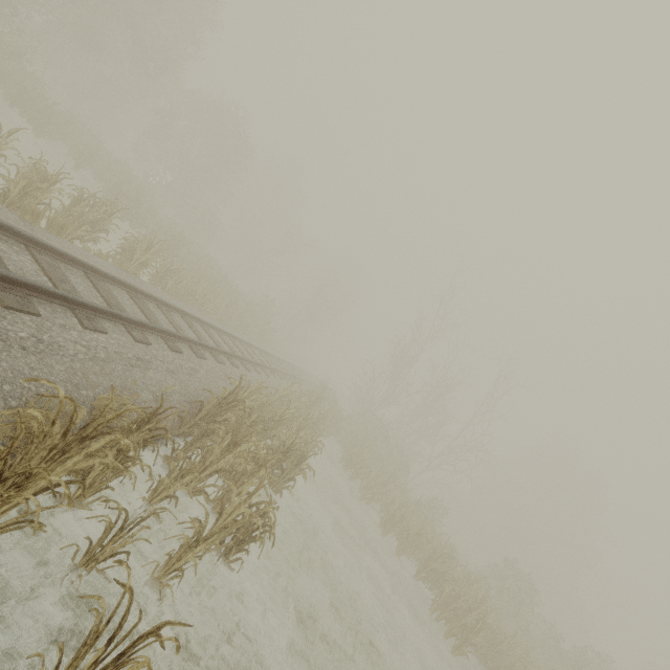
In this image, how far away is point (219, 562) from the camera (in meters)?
5.32

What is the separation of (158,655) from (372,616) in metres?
6.60

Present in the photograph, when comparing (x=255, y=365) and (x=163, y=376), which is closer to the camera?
(x=163, y=376)

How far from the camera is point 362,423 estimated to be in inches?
996

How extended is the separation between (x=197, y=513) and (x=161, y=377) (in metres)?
2.70

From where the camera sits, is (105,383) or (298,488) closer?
(105,383)

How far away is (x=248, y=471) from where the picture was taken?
18.8 ft

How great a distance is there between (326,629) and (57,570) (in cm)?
533

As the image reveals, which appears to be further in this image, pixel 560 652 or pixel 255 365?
pixel 560 652

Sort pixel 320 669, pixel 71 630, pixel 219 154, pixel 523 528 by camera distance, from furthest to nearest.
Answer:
pixel 523 528 → pixel 219 154 → pixel 320 669 → pixel 71 630

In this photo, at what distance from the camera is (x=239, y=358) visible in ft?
40.8

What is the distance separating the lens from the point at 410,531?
1341 cm

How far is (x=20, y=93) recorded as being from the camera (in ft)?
51.6

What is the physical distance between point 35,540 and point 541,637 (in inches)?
1145

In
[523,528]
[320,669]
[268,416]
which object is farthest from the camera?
[523,528]

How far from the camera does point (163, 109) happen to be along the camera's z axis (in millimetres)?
26094

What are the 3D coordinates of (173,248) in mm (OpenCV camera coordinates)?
(-8487, -4532, 17578)

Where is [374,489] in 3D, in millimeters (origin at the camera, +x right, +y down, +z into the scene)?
(1789, 7036, 15266)

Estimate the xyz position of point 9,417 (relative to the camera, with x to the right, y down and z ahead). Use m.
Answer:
(-3.48, 0.88, 3.59)

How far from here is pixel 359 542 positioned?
38.4 feet
